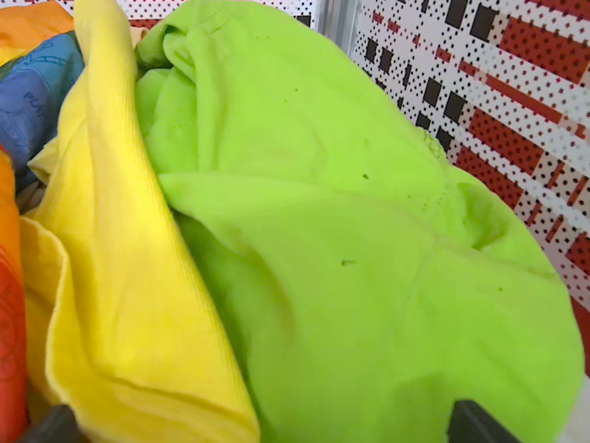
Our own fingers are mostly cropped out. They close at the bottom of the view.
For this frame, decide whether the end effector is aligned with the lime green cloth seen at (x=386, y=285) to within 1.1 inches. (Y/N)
N

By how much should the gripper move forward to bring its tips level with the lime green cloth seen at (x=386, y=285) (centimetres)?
3.3 centimetres

